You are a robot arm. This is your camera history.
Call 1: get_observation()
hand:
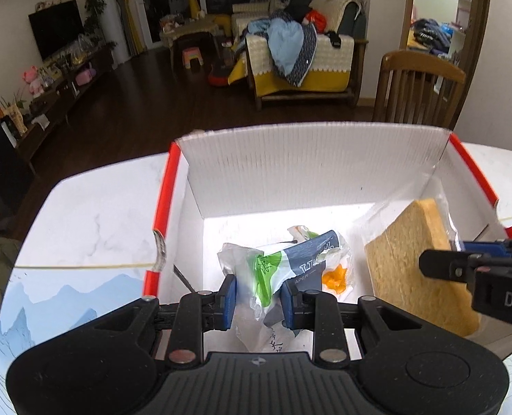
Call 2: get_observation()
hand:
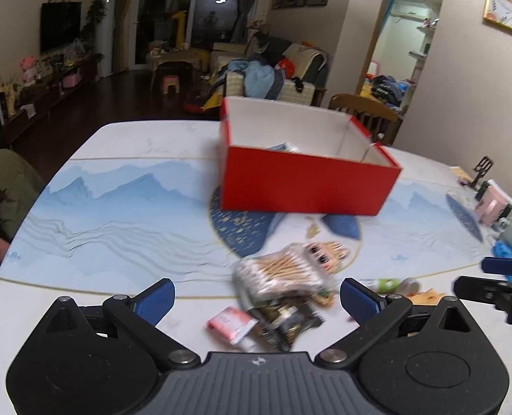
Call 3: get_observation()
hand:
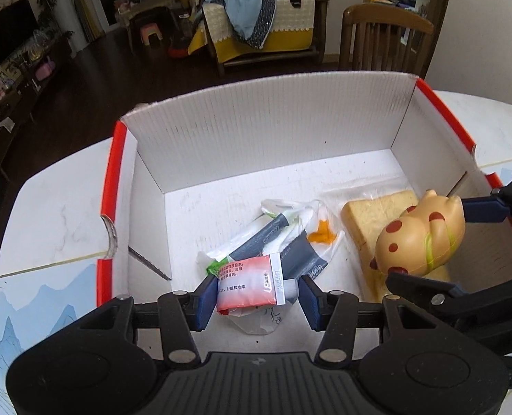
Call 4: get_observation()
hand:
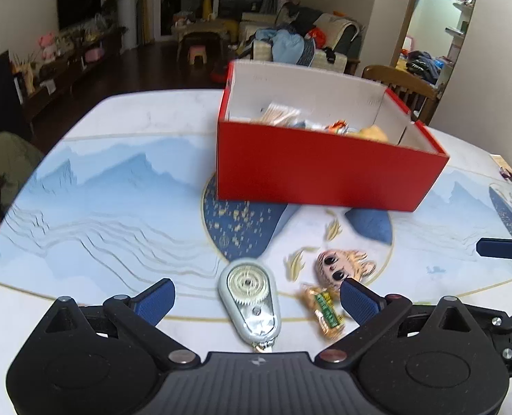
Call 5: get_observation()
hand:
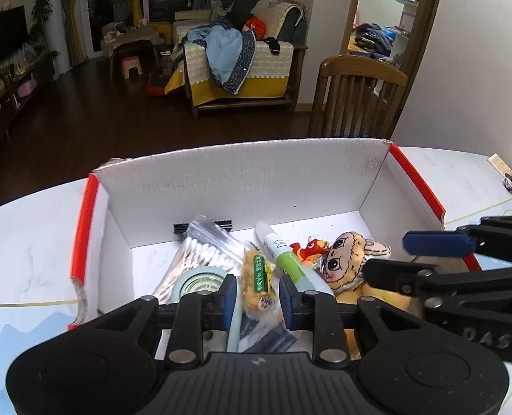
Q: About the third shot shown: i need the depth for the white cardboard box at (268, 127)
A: 23 cm
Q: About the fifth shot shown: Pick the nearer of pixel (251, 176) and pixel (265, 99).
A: pixel (251, 176)
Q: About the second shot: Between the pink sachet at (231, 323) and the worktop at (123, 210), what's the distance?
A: 24 cm
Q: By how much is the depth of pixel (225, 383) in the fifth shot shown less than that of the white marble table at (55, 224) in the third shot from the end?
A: 22 cm
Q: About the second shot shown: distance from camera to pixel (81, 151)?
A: 45 cm
